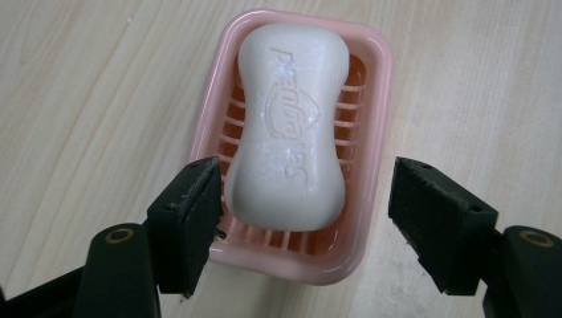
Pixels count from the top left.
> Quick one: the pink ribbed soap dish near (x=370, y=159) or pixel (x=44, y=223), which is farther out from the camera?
Pixel (x=44, y=223)
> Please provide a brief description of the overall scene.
A white bar of soap with embossed lettering rests in a pink, slatted dish on a light wood-grain surface. The black jaws of a gripper are visible at the lower left and lower right, open on either side of the dish.
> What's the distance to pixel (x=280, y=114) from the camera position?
0.114 m
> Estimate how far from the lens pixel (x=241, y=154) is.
0.116 m
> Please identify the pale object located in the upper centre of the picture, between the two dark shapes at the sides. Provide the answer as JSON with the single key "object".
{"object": "bar of soap"}
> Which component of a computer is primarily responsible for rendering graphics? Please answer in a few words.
The graphics processing unit (GPU).
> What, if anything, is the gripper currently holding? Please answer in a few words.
Nothing; the jaws are open.
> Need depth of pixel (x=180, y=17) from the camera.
0.179 m
